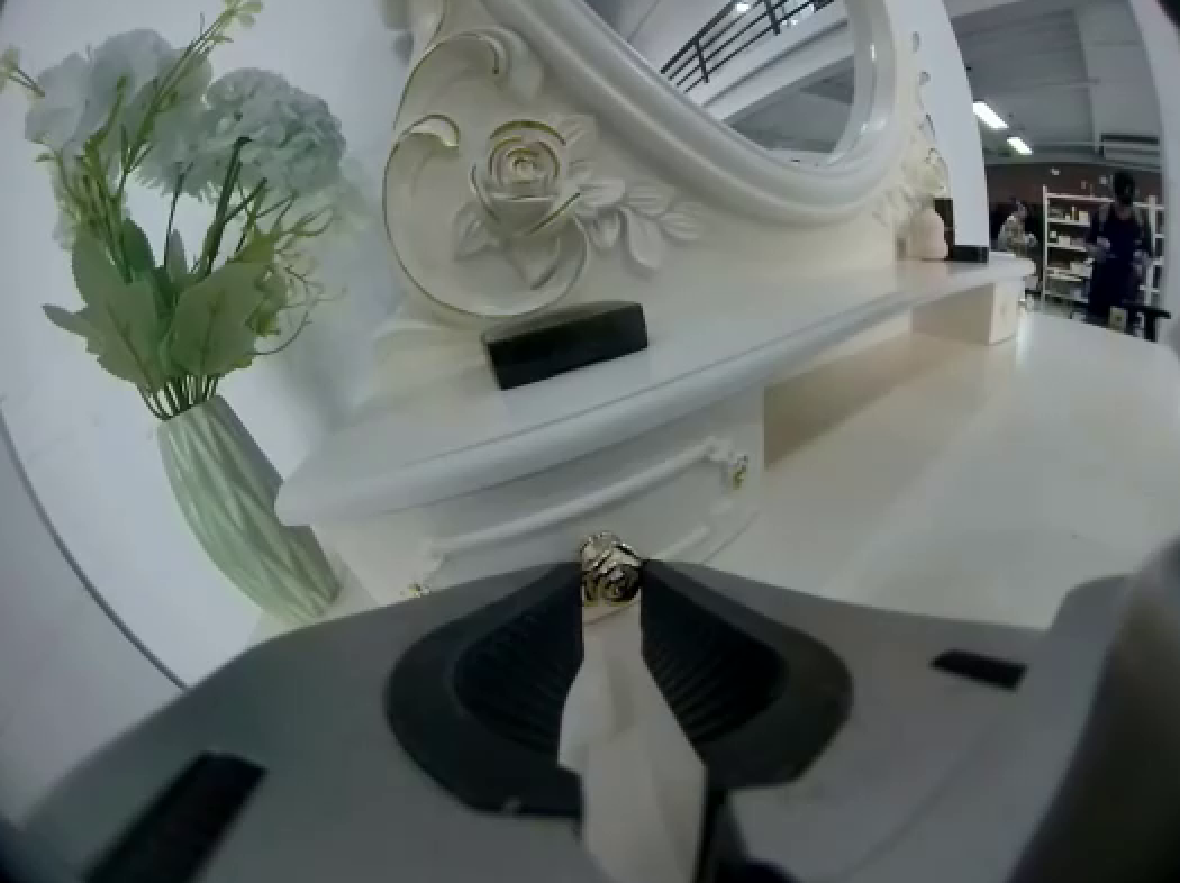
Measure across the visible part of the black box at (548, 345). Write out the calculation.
Actual span ≈ 6.2 cm
Opposite edges: (490, 363), (643, 318)
Apparent span = sqrt((643 - 490)^2 + (363 - 318)^2) = 159 px
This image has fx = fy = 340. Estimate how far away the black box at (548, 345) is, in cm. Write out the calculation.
Depth = focal length * actual span / apparent span = 340 * 6.2 / 159 = 13.3 cm
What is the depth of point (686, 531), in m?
0.13
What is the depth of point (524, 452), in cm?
8.8
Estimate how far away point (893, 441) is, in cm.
18.0
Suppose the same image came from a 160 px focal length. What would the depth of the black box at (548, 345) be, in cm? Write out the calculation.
Depth = focal length * actual span / apparent span = 160 * 6.2 / 159 = 6.2 cm
